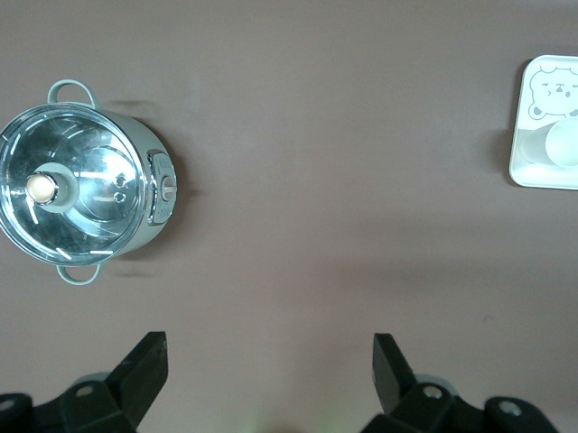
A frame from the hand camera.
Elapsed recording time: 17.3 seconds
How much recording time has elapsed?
17.3 seconds
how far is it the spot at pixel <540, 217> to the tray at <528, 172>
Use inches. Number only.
3.5
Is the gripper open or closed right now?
Open
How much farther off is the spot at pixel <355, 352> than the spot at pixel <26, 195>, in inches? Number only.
5.3
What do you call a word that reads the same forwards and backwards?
A palindrome
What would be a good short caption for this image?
Robot gripper above a pot and a bear tray
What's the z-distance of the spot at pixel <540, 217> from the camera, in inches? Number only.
24.8
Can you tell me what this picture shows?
Seen from above, a pale electric pot with a clear lid and a small white tray with a bear drawing and a round white item on it sit on a plain surface, with two black gripper fingers at the bottom edge.
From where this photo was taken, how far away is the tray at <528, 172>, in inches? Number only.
24.1
